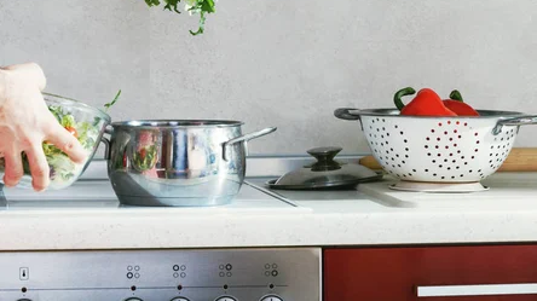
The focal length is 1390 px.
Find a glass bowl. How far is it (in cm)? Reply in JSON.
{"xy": [56, 157], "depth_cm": 194.4}
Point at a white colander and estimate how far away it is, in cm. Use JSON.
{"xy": [439, 144], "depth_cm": 205.3}
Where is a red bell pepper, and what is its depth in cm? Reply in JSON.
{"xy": [421, 103], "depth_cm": 213.4}
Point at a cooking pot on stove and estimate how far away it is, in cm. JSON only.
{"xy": [177, 161], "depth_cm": 194.3}
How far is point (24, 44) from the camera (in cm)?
241.7
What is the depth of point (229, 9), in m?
2.436
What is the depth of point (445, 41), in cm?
246.4
